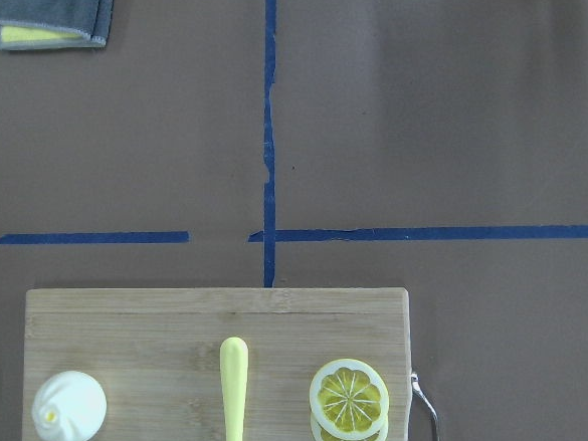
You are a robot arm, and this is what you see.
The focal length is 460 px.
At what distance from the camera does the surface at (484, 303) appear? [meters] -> 0.361 m
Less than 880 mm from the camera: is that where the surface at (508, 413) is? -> Yes
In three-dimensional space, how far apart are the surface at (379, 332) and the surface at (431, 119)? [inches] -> 6.9 in
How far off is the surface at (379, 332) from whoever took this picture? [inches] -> 14.1 in
